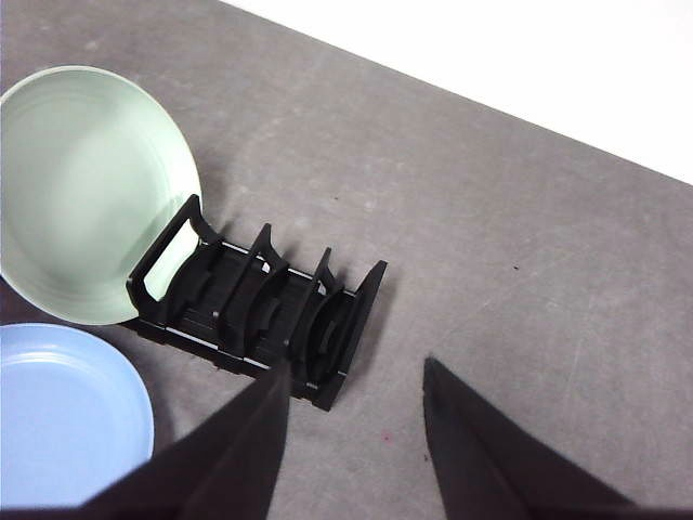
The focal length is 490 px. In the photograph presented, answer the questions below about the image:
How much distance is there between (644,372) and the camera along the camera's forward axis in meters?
0.528

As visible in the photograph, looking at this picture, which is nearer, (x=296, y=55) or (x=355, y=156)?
(x=355, y=156)

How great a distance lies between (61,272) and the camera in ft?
1.224

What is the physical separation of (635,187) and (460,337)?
0.410 m

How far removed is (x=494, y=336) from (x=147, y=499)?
0.478 meters

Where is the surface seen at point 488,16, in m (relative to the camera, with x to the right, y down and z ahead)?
(0.179, -0.324, 0.659)

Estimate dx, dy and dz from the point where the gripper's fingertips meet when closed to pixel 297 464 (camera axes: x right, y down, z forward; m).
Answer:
(-0.048, 0.137, 0.274)

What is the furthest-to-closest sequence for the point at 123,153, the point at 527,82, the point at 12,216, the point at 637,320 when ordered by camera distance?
the point at 527,82
the point at 637,320
the point at 123,153
the point at 12,216

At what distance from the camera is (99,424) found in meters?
0.376

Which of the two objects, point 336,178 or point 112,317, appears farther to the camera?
point 336,178

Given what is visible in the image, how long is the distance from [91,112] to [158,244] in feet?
0.387

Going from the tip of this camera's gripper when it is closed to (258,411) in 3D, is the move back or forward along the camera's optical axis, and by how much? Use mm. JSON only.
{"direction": "back", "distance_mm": 30}

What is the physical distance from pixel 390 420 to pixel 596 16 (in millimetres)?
560

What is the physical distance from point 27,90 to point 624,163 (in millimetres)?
753

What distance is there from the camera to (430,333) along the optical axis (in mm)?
495

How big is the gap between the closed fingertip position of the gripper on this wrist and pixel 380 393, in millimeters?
338

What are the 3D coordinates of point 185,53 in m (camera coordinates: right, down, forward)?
(-0.227, -0.275, 0.658)

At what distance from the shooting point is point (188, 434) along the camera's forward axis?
86 millimetres

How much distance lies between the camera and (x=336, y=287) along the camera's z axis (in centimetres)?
46.9

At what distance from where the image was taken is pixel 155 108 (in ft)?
1.407

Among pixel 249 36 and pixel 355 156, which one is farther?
pixel 249 36

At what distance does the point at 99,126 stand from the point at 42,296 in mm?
146

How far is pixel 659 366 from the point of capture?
0.537m

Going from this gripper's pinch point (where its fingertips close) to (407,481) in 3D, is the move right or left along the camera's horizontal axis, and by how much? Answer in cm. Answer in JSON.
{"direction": "right", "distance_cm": 4.3}

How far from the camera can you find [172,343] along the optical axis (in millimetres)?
427

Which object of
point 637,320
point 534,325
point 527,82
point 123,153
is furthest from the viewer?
point 527,82

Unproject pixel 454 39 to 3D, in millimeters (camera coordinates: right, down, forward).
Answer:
(140, -310, 694)
